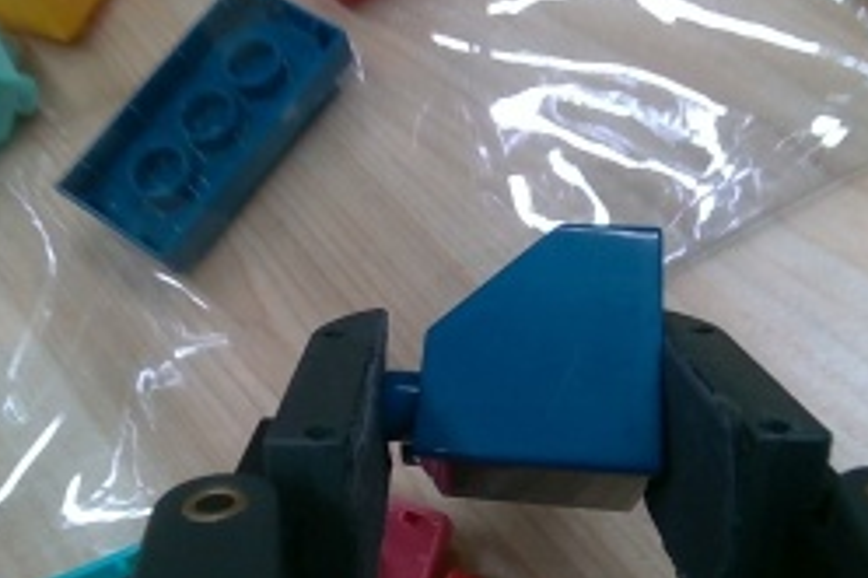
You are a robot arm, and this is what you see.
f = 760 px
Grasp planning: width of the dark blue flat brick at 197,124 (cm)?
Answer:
3.4 centimetres.
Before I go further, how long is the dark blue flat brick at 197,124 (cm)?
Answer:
6.3 centimetres.
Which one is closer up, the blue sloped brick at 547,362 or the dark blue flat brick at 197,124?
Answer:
The blue sloped brick.
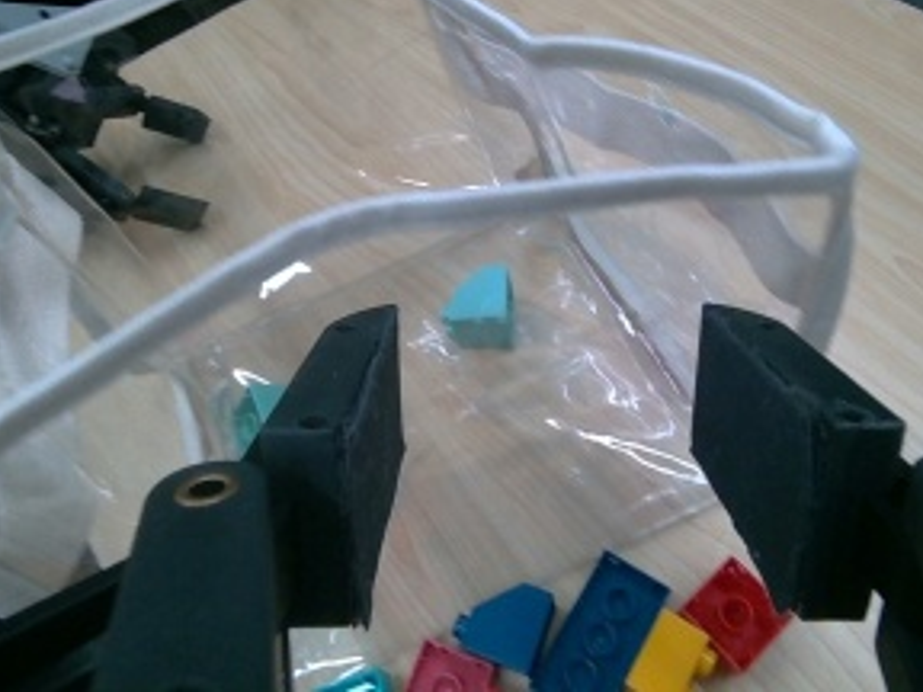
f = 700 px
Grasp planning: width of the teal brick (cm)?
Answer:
3.5 centimetres.
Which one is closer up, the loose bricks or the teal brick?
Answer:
The loose bricks.
